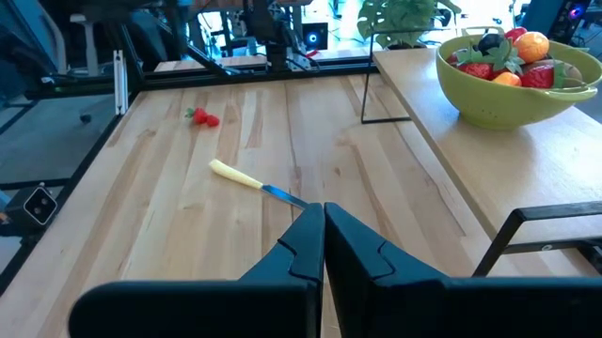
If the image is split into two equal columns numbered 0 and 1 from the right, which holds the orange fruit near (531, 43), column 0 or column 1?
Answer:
column 0
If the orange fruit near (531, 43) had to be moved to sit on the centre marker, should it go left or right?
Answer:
left
